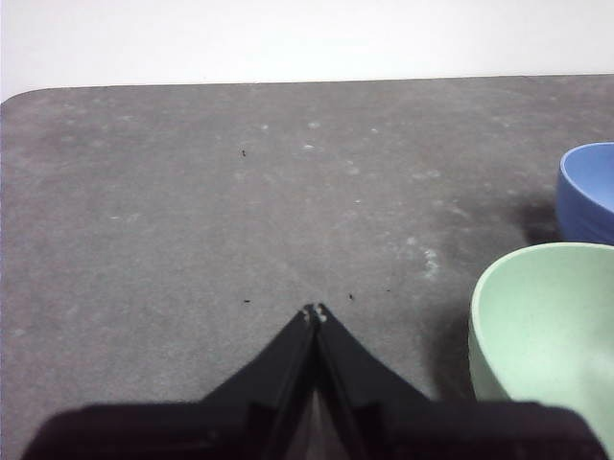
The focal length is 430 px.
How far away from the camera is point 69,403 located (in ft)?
0.79

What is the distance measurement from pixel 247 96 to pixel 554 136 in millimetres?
451

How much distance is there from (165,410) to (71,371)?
0.797ft

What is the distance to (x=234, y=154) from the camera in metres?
0.52

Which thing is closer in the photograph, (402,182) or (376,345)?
(376,345)

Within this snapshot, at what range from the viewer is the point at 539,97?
2.367ft

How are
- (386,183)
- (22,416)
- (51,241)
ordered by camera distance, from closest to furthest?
(22,416)
(51,241)
(386,183)

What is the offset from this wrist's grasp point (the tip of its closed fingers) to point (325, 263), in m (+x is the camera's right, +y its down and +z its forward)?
(0.009, -0.001, 0.213)

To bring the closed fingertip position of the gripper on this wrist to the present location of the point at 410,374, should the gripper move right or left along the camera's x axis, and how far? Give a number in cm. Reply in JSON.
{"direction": "right", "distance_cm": 5.7}

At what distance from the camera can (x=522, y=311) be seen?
0.25m

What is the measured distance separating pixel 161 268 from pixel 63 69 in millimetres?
556

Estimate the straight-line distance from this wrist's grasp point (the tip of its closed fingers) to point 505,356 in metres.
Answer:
0.15

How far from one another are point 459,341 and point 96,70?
714 mm

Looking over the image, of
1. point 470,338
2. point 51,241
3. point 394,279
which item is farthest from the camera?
point 51,241

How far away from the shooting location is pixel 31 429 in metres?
0.23

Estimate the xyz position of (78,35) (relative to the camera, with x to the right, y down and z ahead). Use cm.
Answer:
(-37.2, -30.8, 68.9)

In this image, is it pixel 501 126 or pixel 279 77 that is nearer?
pixel 501 126

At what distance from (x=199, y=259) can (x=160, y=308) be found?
57mm

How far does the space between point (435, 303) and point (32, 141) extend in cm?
51.3

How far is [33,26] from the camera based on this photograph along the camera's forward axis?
67.1cm

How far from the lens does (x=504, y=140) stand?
564 mm

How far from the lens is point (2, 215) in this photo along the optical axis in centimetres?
39.6

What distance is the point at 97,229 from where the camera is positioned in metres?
0.38

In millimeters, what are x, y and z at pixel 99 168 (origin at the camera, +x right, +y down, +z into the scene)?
(-234, -68, 477)

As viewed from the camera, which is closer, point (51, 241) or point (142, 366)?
point (142, 366)

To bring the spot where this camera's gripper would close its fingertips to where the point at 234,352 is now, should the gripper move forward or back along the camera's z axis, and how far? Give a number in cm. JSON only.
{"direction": "forward", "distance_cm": 13.8}

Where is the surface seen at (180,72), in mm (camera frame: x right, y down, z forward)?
(-227, -270, 744)
